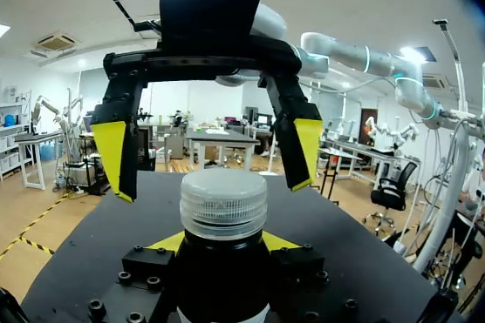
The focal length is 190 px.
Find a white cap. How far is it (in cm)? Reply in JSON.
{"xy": [223, 200], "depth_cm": 6.9}
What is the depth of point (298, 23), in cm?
197.2
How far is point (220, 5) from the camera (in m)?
0.089
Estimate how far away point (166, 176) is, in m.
0.655
